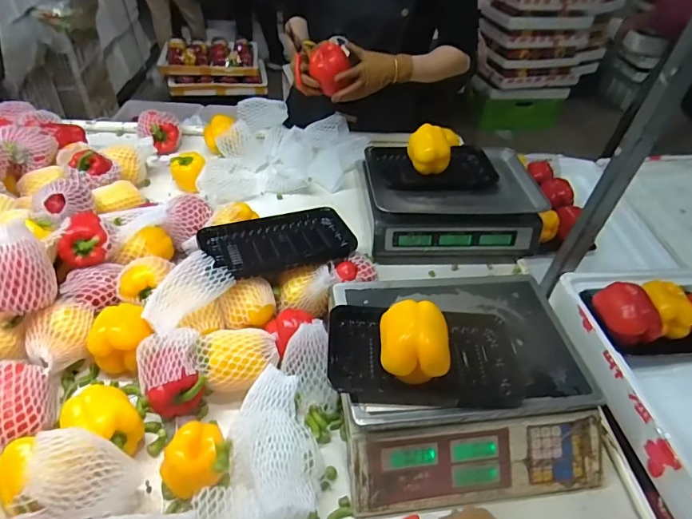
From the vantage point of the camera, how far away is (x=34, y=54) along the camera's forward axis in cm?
172.3

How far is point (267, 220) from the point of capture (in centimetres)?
81.6

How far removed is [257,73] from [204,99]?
337mm

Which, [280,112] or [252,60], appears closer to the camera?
[280,112]

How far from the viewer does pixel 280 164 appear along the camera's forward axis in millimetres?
1086

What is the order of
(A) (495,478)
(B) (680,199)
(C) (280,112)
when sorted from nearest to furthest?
(A) (495,478) → (C) (280,112) → (B) (680,199)

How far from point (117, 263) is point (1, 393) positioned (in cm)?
24.7

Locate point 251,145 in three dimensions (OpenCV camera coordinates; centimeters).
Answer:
(-22.1, -26.6, 106.5)

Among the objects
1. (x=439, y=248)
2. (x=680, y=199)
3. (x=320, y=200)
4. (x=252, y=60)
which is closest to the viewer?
(x=439, y=248)

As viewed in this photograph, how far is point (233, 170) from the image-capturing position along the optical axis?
1064mm

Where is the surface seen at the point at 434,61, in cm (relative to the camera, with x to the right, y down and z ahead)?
(19.7, -44.3, 101.7)

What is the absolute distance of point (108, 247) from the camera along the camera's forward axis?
2.376ft

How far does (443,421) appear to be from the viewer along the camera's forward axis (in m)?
0.558

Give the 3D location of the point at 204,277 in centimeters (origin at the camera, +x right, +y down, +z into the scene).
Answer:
(-20.6, 2.6, 66.4)

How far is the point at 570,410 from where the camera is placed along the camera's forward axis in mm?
590

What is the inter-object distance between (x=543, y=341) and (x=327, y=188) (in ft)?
1.925

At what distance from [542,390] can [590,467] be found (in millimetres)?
125

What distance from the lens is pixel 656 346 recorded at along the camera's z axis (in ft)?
2.485

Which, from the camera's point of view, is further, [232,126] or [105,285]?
[232,126]

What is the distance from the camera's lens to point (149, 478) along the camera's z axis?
56.9 cm

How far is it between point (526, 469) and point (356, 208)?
0.614 m

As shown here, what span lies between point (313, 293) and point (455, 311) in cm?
21.6

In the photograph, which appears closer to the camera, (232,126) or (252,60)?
(232,126)
